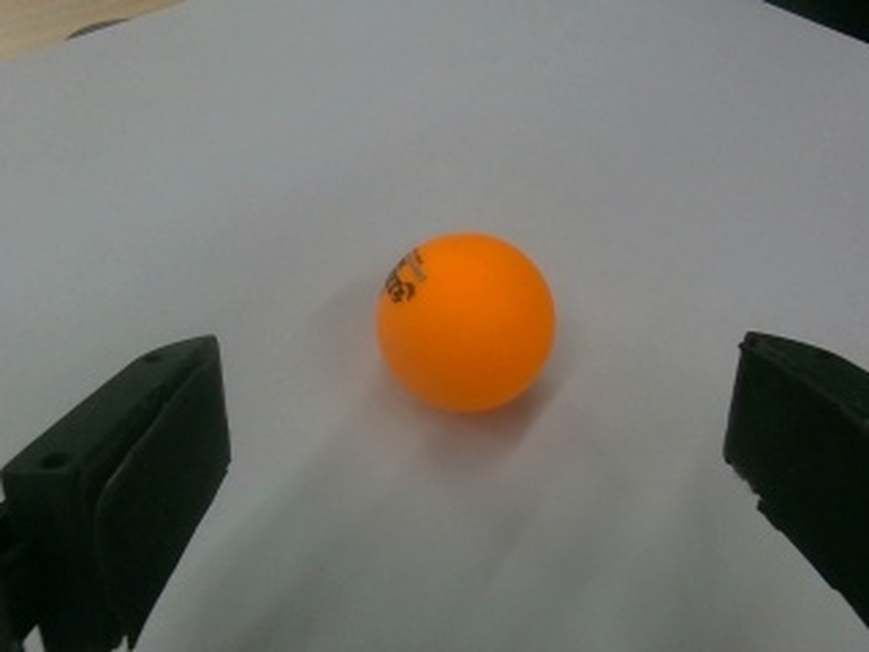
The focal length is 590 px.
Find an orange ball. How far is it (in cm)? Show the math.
Position in the image: (465, 321)
Opposite edges: (467, 234), (467, 414)
Size in pixels = 414 - 234 = 180 px
Actual size ≈ 3.9 cm
Depth = focal length × actual size / size in pixels = 590 × 3.9 / 180 = 12.8 cm
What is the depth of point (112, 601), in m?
0.06
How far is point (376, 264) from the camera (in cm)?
16.9
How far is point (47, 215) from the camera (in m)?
0.17
